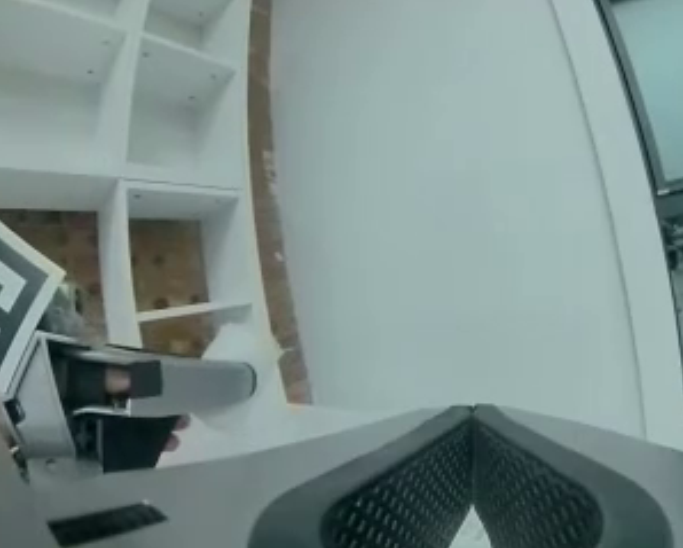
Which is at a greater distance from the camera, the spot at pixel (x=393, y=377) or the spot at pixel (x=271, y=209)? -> spot at pixel (x=271, y=209)
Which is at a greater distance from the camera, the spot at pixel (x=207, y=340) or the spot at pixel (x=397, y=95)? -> spot at pixel (x=207, y=340)
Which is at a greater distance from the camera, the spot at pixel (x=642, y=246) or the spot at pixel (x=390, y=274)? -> spot at pixel (x=390, y=274)
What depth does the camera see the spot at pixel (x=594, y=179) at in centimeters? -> 54.7
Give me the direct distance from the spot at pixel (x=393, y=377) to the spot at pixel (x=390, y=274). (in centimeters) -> 28.8
